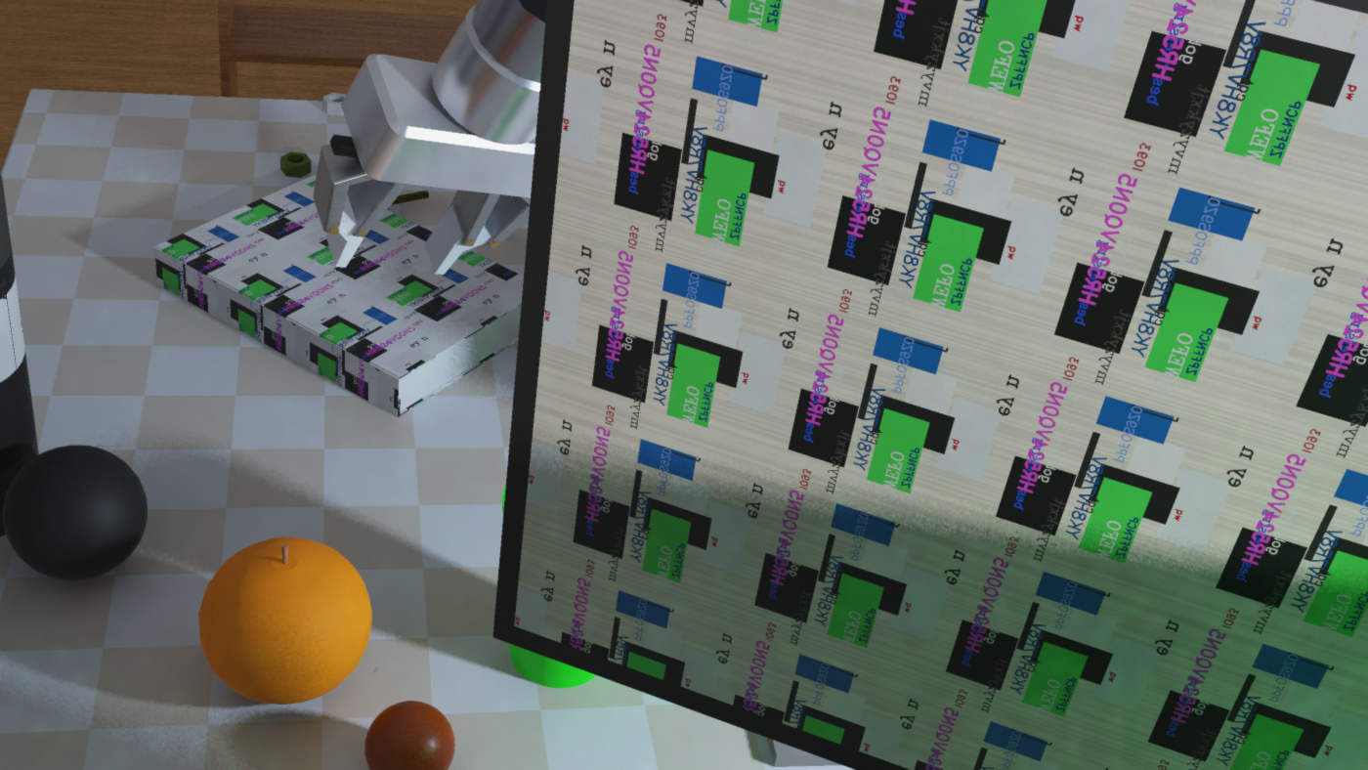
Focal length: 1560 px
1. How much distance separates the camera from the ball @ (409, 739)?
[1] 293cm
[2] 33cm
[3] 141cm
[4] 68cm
4
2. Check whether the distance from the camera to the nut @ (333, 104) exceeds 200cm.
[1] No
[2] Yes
1
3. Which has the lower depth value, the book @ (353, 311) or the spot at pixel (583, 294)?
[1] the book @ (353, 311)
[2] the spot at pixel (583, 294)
2
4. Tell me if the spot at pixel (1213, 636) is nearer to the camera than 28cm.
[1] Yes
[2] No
2
